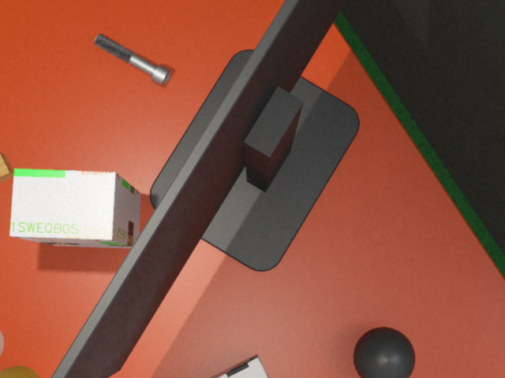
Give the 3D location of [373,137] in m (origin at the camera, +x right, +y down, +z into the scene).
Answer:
(0.140, -0.060, 1.005)

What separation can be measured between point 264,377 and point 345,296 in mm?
138

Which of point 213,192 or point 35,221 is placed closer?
point 213,192

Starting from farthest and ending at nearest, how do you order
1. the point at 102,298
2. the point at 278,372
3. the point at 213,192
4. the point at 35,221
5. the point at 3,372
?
the point at 278,372, the point at 3,372, the point at 35,221, the point at 213,192, the point at 102,298

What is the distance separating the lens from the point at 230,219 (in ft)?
3.229

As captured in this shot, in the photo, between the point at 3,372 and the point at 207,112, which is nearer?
the point at 3,372

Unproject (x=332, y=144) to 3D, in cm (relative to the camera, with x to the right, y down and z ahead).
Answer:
(9.1, -5.1, 99.4)

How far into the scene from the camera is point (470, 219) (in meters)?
1.610

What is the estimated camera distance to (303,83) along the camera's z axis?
3.287ft

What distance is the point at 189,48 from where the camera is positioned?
1017mm

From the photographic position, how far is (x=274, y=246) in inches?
38.61

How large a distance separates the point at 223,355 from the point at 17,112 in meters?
0.367

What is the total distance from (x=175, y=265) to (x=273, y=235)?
0.217 m

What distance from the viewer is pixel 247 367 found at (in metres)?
0.918

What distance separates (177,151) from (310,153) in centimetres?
15.1

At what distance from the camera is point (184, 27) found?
102.0 centimetres

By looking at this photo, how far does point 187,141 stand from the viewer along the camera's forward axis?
3.263 ft
